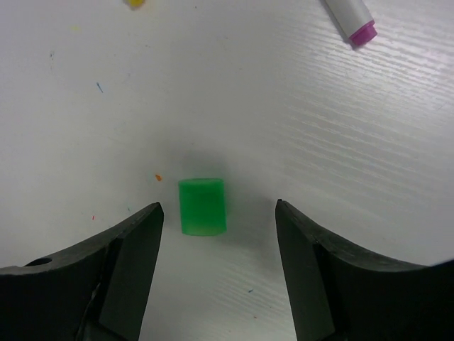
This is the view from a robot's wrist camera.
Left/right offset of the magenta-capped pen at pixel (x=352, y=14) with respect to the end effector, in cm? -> About 6.5 centimetres to the right.
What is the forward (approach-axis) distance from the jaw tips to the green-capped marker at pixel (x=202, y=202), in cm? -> 0.8 centimetres forward.
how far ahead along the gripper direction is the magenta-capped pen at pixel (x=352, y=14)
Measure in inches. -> Around 2.5 inches forward.
